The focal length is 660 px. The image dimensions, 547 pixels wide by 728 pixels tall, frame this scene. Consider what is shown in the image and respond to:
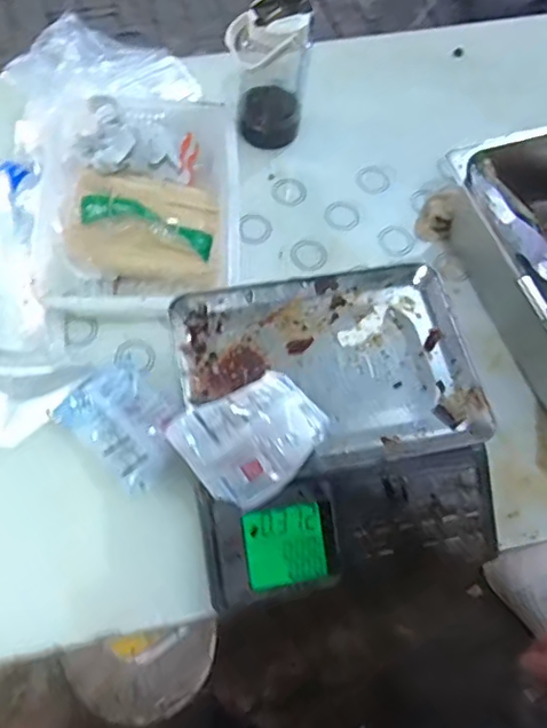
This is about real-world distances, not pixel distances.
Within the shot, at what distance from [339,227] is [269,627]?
3.028 feet

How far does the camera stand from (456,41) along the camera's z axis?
1.289 m

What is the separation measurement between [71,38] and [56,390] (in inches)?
22.67

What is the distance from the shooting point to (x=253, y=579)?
0.727m

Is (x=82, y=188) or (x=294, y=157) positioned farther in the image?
(x=294, y=157)

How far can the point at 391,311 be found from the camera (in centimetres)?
81.7

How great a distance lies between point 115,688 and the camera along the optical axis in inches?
40.84

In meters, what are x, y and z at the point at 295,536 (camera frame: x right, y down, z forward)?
(0.023, 0.188, 0.736)

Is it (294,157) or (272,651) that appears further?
(272,651)

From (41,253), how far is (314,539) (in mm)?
488

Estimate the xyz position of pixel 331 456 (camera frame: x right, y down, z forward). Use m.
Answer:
(0.062, 0.100, 0.732)

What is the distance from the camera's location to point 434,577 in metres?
1.522

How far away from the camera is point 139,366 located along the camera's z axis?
84.9 centimetres

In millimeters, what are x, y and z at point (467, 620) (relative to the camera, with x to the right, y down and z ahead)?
(420, 557, 1495)

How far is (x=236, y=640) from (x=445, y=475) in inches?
35.22

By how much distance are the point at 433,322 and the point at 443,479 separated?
0.611ft

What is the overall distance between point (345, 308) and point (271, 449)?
0.227 meters

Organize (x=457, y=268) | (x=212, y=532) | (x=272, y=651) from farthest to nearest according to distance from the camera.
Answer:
1. (x=272, y=651)
2. (x=457, y=268)
3. (x=212, y=532)

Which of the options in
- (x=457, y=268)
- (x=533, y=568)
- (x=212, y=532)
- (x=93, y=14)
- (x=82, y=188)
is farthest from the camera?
(x=93, y=14)

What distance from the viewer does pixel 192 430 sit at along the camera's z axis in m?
0.669

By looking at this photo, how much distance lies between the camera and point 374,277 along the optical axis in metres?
0.834

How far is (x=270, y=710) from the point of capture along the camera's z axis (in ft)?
4.725
